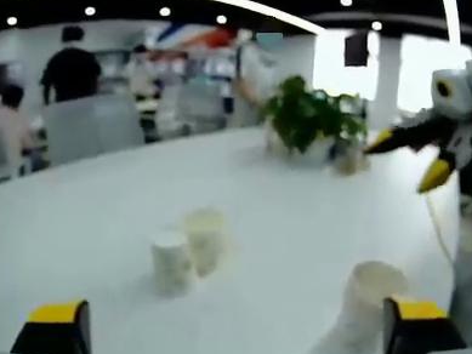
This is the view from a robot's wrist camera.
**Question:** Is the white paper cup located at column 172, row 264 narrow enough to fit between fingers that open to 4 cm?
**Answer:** No

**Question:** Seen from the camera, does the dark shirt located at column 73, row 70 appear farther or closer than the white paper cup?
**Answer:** farther

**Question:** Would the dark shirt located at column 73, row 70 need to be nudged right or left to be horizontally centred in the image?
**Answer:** right

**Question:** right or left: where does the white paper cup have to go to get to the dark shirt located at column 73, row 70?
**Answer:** left

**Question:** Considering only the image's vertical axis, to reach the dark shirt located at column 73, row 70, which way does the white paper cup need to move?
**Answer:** up

